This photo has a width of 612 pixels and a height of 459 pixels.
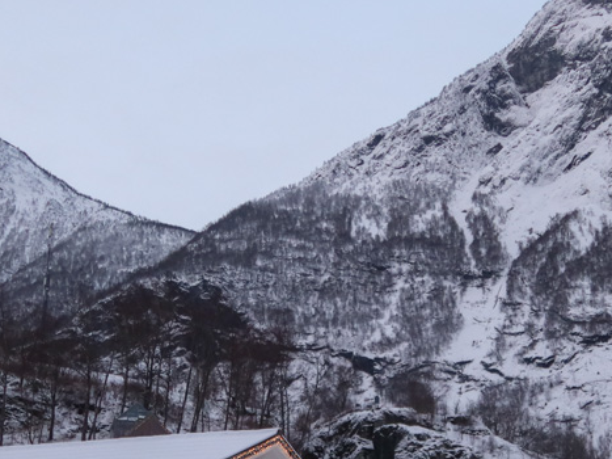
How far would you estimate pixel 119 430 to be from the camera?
3245 cm

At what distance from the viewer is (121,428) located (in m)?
32.0

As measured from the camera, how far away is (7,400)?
73.0m

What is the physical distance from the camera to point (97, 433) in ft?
257

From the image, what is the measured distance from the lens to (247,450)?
1895 centimetres

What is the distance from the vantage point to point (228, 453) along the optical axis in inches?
726
